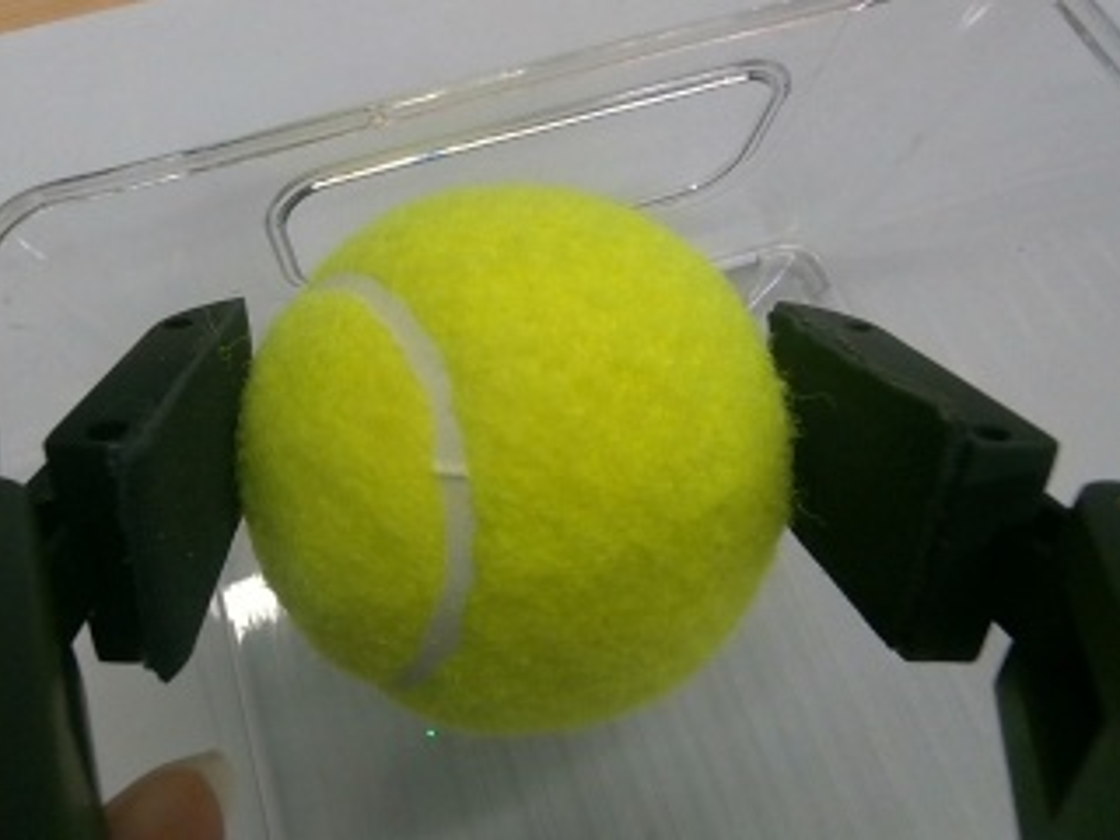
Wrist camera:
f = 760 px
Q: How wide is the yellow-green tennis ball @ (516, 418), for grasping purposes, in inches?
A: That'd be about 3in.
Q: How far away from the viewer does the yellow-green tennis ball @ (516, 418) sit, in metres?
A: Approximately 0.08m.
